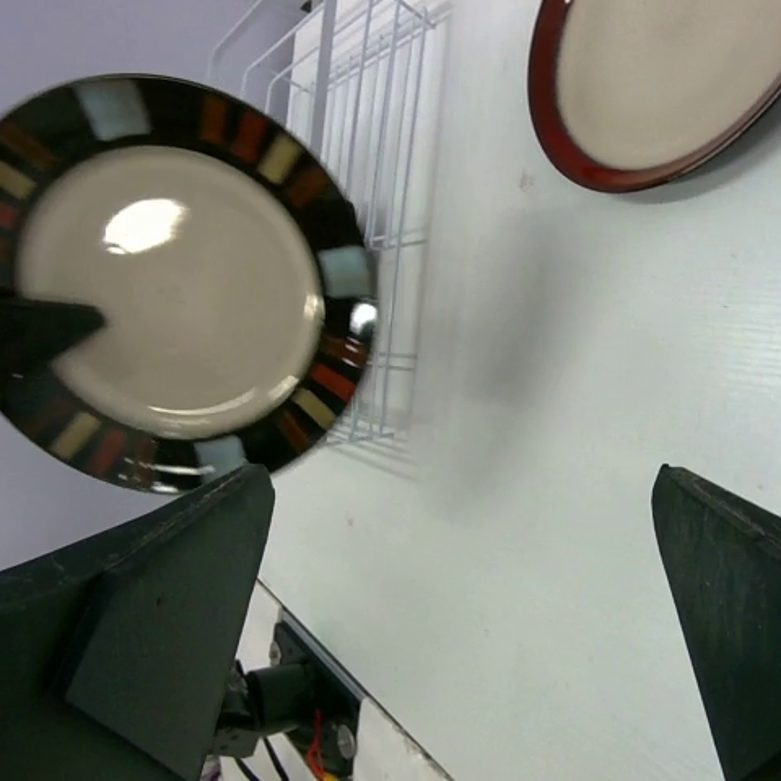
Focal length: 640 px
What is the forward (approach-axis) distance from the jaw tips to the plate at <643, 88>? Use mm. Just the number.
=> 283
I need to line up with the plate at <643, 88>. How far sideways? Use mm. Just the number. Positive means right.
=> 103
